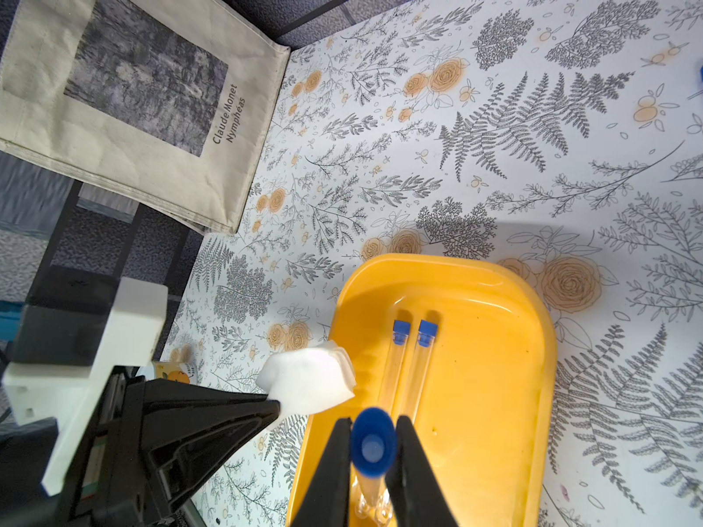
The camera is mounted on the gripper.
Input: Guess how far the surface at (352, 166) is from the lens.
Output: 39.2 centimeters
Input: Camera-to-surface at (239, 386) range?
Output: 41.9 centimeters
Input: What's the depth to the surface at (371, 243)?
Output: 33.8 centimeters
Input: If I drew a straight line from the surface at (655, 39) to the surface at (352, 166), how long would it be?
Output: 29.6 centimeters
Input: How much larger is the depth of the surface at (655, 39) than that of the surface at (89, 389)?
Output: 7.9 centimeters
